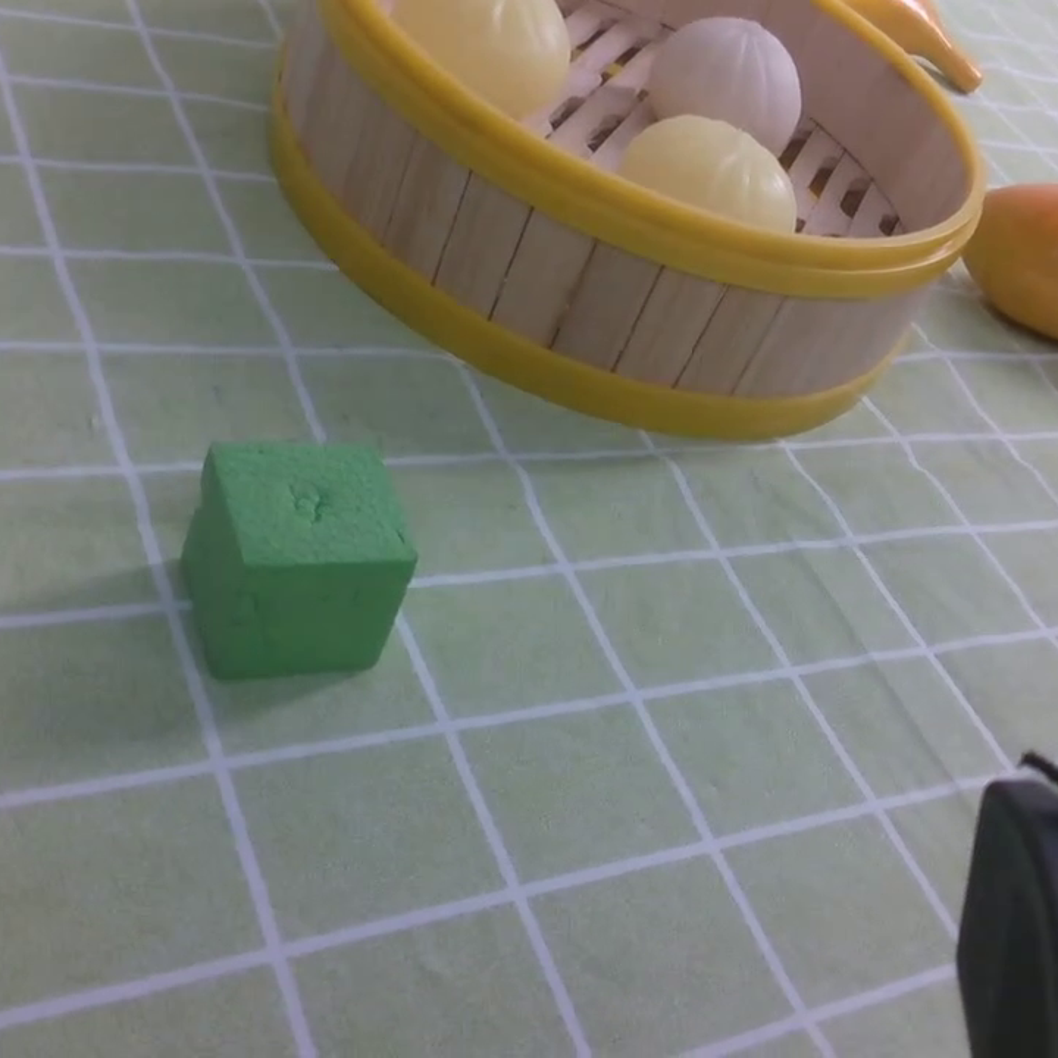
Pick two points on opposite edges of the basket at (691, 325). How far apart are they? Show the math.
Real span: about 19.5 cm
Opposite edges: (301, 219), (976, 219)
Apparent span = 976 - 301 = 675 px
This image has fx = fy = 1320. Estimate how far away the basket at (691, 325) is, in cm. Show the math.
Depth = focal length * real span / apparent span = 1320 * 19.5 / 675 = 38.1 cm
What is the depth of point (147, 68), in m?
0.401
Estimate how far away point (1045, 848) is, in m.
0.101
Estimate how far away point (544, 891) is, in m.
0.258
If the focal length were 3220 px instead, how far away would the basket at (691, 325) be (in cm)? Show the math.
Depth = focal length * real span / apparent span = 3220 * 19.5 / 675 = 93.0 cm
